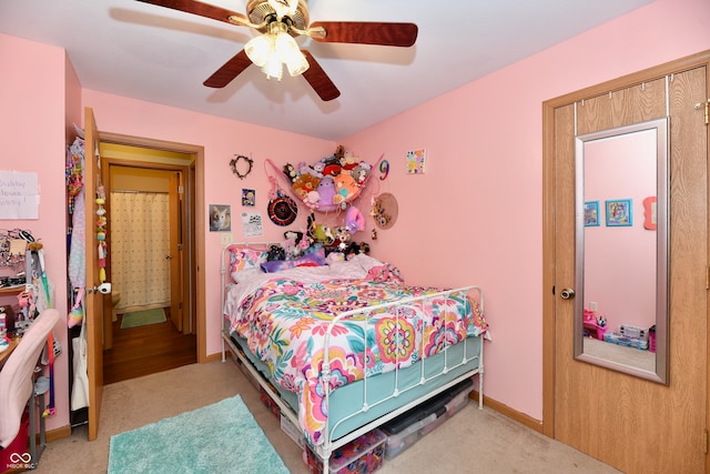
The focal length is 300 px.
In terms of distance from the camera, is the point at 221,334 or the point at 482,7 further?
the point at 221,334

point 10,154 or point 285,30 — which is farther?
point 10,154

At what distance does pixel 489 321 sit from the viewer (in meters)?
2.36

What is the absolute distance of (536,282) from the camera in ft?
6.86

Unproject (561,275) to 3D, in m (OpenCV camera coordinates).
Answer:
(1.36, 0.26, 1.98)

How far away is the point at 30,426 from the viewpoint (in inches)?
67.1

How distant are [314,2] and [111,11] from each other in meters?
1.15

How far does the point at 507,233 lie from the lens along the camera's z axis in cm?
224

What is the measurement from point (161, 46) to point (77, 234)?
1.38 meters

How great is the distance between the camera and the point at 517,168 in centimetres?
218

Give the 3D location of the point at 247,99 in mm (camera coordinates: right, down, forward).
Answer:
(-983, -1263, 2762)

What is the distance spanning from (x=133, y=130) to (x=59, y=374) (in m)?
2.03

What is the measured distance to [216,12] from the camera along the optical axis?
128cm

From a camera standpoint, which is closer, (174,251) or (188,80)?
(188,80)

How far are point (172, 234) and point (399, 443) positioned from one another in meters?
4.26

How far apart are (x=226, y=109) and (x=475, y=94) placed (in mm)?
2320

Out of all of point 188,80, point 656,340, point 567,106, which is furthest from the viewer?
point 188,80

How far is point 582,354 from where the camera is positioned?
1.89 metres

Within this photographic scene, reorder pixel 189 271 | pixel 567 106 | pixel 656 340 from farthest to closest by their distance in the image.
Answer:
pixel 189 271 > pixel 567 106 > pixel 656 340

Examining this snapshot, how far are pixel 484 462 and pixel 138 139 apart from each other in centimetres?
369

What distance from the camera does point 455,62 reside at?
85.7 inches

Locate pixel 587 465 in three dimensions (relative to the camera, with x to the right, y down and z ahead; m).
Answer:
(1.38, 1.35, 1.78)

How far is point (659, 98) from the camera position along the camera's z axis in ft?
5.27
